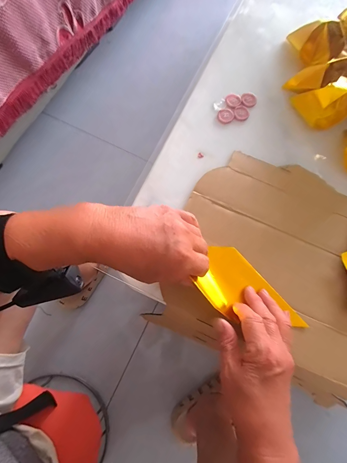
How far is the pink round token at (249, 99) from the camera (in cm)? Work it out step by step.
Edges: (241, 100), (256, 100)
Actual span ≈ 2.5 cm
Apparent span = 256 − 241 = 15 px
Focal length ≈ 260 px
Distance = focal length × actual span ÷ apparent span = 260 × 2.5 ÷ 15 = 43.3 cm
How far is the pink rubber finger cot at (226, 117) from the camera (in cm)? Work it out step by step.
Edges: (216, 116), (234, 116)
Actual span ≈ 2.8 cm
Apparent span = 234 − 216 = 18 px
Distance = focal length × actual span ÷ apparent span = 260 × 2.8 ÷ 18 = 40.4 cm
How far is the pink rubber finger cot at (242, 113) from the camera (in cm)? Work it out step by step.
Edges: (241, 105), (241, 121)
Actual span ≈ 2.6 cm
Apparent span = 121 − 105 = 16 px
Distance = focal length × actual span ÷ apparent span = 260 × 2.6 ÷ 16 = 42.2 cm
